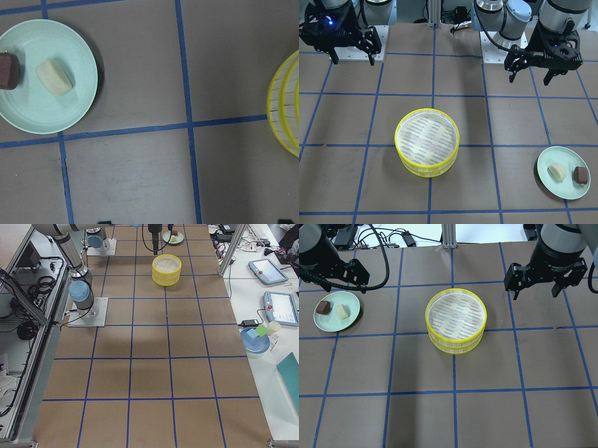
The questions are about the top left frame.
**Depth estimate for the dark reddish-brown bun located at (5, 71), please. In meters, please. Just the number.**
0.452

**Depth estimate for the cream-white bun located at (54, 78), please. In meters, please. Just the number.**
0.454

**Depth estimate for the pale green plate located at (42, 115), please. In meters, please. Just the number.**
0.495

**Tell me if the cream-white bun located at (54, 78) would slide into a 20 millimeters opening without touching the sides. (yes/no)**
no

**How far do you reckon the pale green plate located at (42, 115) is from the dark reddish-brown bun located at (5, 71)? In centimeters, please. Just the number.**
9.4

